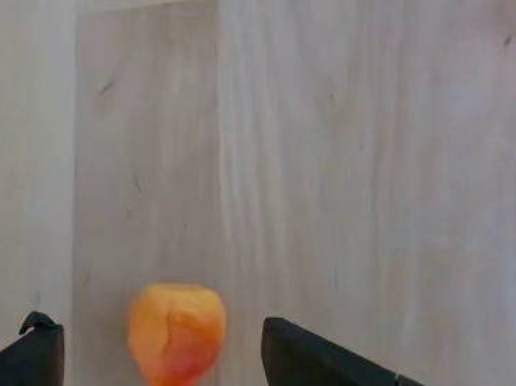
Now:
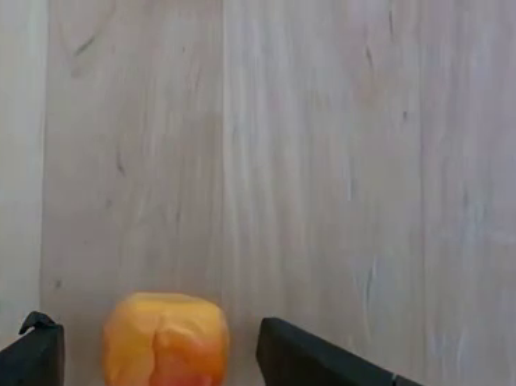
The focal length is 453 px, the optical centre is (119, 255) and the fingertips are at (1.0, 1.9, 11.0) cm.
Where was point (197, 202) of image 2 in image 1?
[199, 212]
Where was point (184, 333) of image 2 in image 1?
[191, 313]
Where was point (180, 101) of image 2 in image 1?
[184, 131]
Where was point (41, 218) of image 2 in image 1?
[72, 226]
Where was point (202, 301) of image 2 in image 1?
[204, 288]
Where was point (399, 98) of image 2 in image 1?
[357, 133]
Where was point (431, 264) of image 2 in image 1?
[384, 260]
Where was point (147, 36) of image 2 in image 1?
[156, 80]
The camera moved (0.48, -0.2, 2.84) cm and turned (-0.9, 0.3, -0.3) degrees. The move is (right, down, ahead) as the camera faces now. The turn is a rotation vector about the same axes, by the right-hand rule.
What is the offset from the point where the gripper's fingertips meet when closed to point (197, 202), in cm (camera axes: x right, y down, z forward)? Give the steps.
In image 1: (199, 212)
Lens distortion: small
Without the rotation = (199, 212) rotated by (0.9, -0.3, 0.3) degrees = (197, 205)
Disparity in y = 205 − 202 = 3 px, too small to triangulate
Depth by eye ≈ 11.1 cm
Right of the camera = (x − centre x) × depth ÷ focal length = (197 − 119) × 11.1 ÷ 453 = 1.9 cm
Down from the camera = (y − centre y) × depth ÷ focal length = (202 − 255) × 11.1 ÷ 453 = -1.3 cm
From the fingertips = (right, down, depth) − fingertips = (1.9, -1.3, 11.1) − (1.0, 1.9, 11.0) = (0.9, -3.2, 0.1) cm
Would closing now pinch that exact spot? no
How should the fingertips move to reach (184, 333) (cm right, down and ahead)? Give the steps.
In image 1: (191, 313)
Lens distortion: small
Without the rotation = (191, 313) rotated by (0.9, -0.3, 0.3) degrees = (188, 306)
Disparity in y = 306 − 333 = -27 px
Pixels from centre = 306 − 255 = 51 px
Depth = (focal length × move down − pixels from centre × move ahead) ÷ disparity = (453 × (-0.2) − 51 × 2.84) ÷ (-27) = (-90.6 − 144.84) ÷ (-27) = -235.44 ÷ (-27) = 8.7 cm
Right of the camera = (x − centre x) × depth ÷ focal length = (184 − 119) × 8.7 ÷ 453 = 1.2 cm
Down from the camera = (y − centre y) × depth ÷ focal length = (333 − 255) × 8.7 ÷ 453 = 1.5 cm
From the fingertips = (right, down, depth) − fingertips = (1.2, 1.5, 8.7) − (1.0, 1.9, 11.0) = (0.2, -0.4, -2.3) cm
Would closing now pinch that exact spot? maybe
